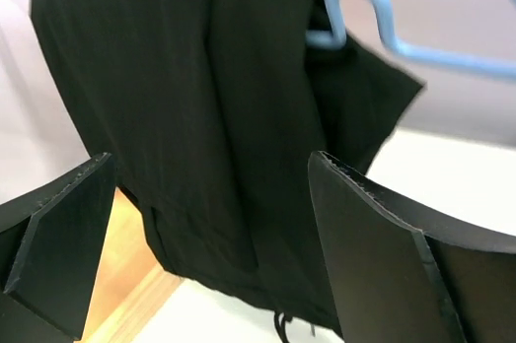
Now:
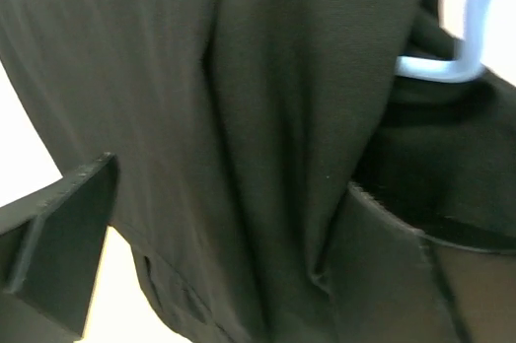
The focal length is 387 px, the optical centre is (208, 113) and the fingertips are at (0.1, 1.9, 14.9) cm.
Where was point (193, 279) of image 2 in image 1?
[195, 204]
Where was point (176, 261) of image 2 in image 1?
[181, 195]
